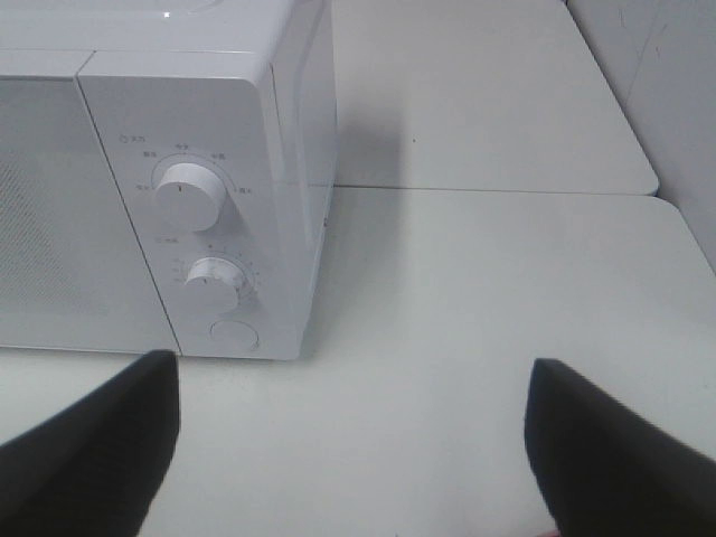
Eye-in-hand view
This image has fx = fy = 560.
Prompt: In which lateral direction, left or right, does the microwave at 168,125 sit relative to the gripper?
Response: Left, as far as I can tell.

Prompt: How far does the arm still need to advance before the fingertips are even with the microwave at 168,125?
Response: Something like 20.1 cm.

